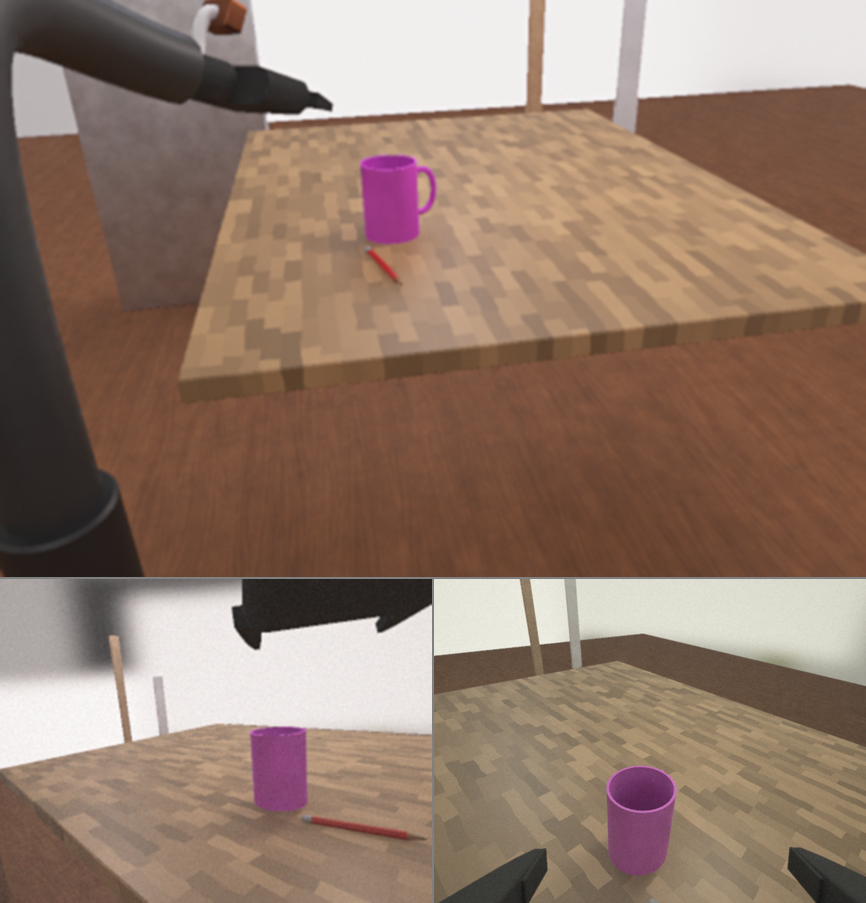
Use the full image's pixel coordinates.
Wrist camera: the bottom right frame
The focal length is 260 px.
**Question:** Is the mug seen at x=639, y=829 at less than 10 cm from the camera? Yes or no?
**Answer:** no

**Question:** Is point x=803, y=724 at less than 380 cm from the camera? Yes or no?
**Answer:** yes

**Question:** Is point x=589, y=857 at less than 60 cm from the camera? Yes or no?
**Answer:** yes

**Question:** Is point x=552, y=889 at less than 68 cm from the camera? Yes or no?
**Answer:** yes

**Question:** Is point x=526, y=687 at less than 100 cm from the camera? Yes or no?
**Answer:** yes

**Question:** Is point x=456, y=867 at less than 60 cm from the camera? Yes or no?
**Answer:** yes

